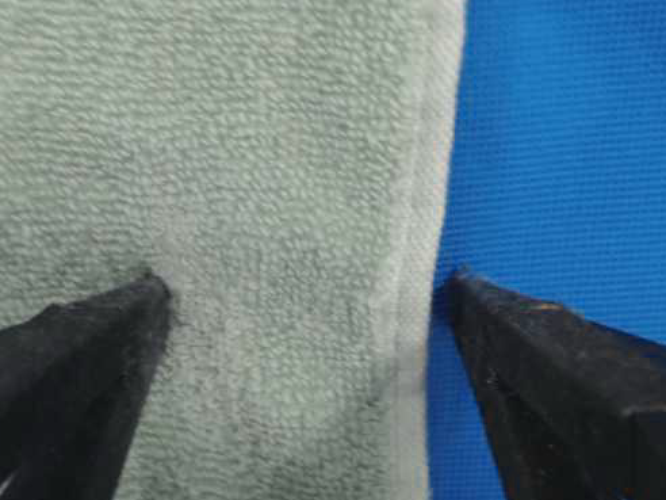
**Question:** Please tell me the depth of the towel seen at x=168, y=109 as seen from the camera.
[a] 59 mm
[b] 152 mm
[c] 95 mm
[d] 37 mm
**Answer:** b

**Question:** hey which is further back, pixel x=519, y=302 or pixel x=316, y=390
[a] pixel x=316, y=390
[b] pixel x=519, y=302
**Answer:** a

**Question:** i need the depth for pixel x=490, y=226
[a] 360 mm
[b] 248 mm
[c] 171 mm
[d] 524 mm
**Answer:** c

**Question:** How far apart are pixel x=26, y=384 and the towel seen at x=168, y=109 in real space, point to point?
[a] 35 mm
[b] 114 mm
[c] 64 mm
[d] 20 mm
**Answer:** c

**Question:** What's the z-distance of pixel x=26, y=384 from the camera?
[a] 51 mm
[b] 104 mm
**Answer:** b

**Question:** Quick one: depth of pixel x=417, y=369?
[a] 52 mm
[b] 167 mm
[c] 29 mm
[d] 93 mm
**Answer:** b

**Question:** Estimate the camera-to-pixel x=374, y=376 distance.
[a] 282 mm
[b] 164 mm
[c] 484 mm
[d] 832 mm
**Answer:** b

